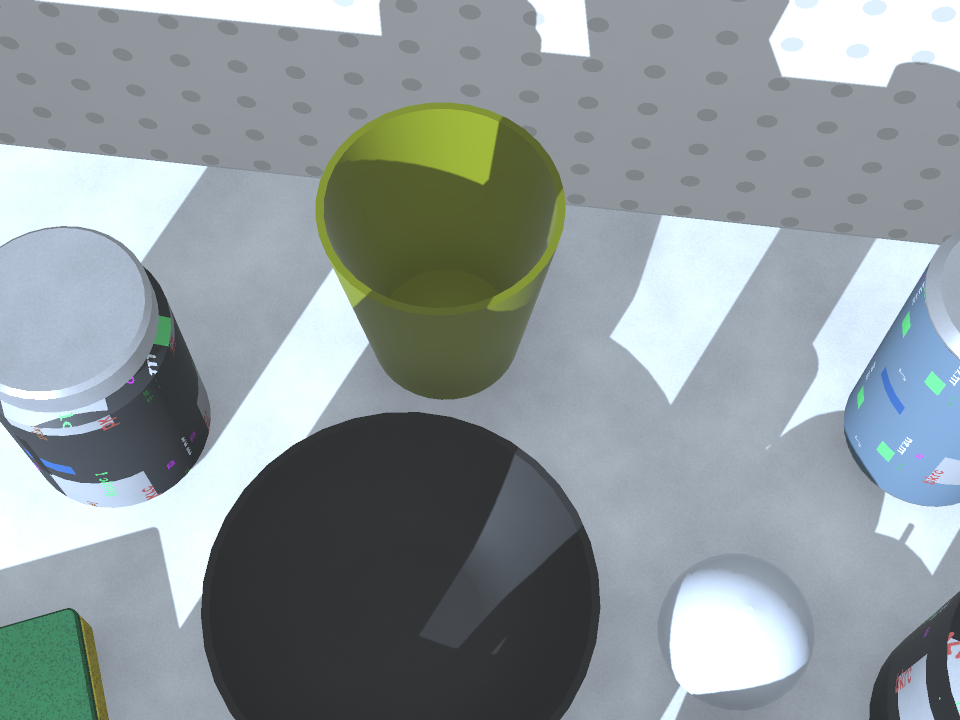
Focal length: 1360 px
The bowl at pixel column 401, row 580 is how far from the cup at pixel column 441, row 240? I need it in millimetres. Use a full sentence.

Measured point to point, the cup at pixel column 441, row 240 and the bowl at pixel column 401, row 580 are 145 millimetres apart.

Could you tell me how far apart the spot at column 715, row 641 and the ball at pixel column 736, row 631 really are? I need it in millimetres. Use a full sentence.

The distance separating the spot at column 715, row 641 and the ball at pixel column 736, row 631 is roughly 8 millimetres.

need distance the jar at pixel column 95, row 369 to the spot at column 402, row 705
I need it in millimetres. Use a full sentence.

The real-world distance between the jar at pixel column 95, row 369 and the spot at column 402, row 705 is approximately 171 millimetres.

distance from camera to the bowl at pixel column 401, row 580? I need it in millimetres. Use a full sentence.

The bowl at pixel column 401, row 580 is at a depth of 535 millimetres.

